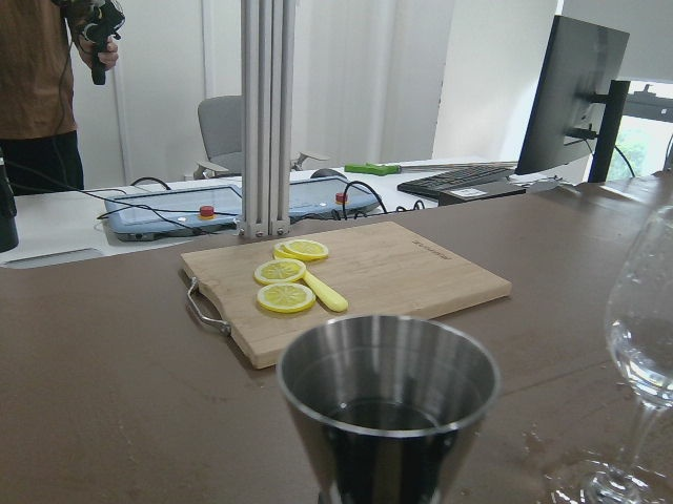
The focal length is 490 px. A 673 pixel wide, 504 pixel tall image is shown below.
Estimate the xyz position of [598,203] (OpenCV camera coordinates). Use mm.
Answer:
(531, -105, 992)

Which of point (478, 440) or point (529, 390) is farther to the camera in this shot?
point (529, 390)

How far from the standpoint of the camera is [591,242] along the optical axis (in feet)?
2.55

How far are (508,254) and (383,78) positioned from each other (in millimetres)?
2158

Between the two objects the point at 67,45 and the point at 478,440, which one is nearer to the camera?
the point at 478,440

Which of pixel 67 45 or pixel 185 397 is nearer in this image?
pixel 185 397

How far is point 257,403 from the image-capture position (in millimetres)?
389

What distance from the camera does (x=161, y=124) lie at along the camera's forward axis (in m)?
2.46

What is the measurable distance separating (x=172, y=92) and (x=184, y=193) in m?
1.54

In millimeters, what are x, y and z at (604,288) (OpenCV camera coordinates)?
(341, 43, 625)

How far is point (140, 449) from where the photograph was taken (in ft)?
1.11

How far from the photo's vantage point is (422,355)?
0.697 ft

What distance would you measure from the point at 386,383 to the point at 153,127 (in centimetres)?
251.3

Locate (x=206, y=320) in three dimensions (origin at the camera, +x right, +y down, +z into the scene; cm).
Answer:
(-12.9, 6.5, 48.2)

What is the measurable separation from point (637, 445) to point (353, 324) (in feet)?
0.73

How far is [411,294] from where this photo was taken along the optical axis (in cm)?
54.1

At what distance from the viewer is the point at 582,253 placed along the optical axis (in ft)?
2.40

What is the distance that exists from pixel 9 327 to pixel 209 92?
7.443 ft

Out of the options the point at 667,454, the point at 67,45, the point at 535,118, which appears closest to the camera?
the point at 667,454

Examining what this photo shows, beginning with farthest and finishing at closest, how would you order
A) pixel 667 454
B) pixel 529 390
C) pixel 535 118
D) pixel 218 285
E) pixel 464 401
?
1. pixel 535 118
2. pixel 218 285
3. pixel 529 390
4. pixel 667 454
5. pixel 464 401

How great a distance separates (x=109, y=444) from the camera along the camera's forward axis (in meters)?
0.34

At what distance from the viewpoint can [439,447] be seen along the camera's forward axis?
17.2 cm

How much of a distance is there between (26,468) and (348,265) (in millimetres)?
379
